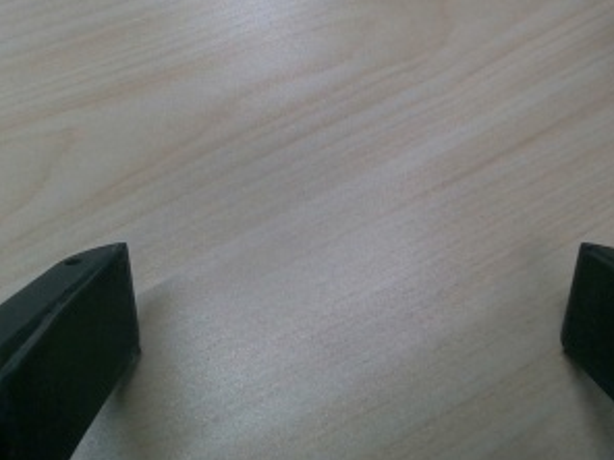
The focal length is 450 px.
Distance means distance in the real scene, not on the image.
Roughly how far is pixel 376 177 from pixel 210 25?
0.253 ft

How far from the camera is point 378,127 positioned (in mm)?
128

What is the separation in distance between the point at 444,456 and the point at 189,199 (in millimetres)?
84

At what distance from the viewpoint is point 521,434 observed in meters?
0.092

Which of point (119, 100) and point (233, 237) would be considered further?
point (119, 100)

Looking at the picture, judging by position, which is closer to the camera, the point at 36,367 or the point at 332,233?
the point at 36,367

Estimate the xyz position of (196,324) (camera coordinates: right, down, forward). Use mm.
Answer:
(-25, 22, 102)

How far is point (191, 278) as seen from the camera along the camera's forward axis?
10.7cm

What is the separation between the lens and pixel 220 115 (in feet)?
0.426

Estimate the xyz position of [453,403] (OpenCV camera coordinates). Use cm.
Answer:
(3.1, 3.7, 9.5)

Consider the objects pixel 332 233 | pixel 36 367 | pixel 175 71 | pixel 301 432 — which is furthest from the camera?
pixel 175 71

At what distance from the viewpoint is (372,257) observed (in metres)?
0.110

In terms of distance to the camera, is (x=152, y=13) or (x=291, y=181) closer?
(x=291, y=181)

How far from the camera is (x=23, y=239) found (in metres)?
0.112

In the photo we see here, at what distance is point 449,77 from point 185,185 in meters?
0.085

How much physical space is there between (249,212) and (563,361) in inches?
3.16

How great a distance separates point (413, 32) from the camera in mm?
146

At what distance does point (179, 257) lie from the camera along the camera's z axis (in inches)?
4.32

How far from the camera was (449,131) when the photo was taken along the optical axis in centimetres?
12.8

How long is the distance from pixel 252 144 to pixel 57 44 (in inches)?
2.99

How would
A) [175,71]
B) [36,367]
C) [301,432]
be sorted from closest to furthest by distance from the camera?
[36,367] → [301,432] → [175,71]

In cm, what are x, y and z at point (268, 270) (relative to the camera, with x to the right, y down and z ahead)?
(-0.9, 1.0, 10.9)

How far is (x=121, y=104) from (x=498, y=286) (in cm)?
11.5
